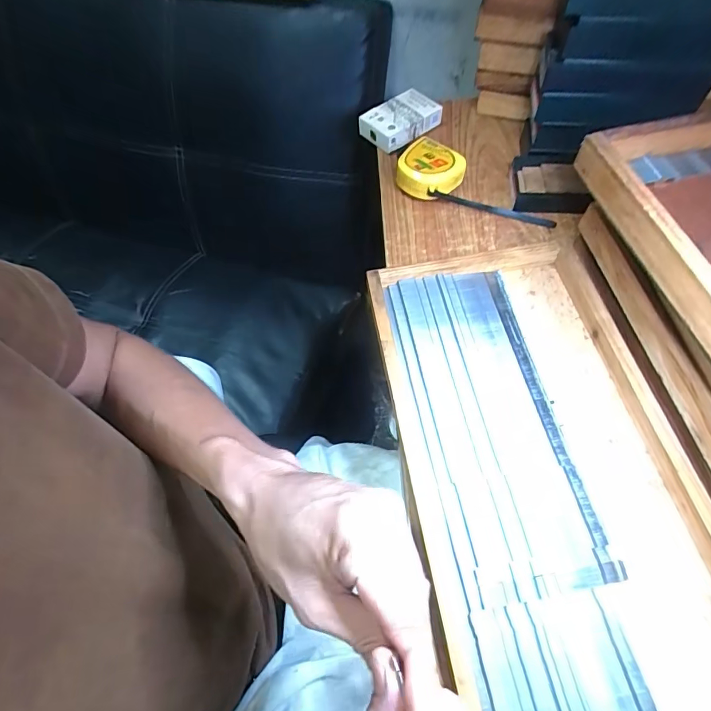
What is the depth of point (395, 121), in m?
0.515
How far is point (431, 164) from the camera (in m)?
0.460
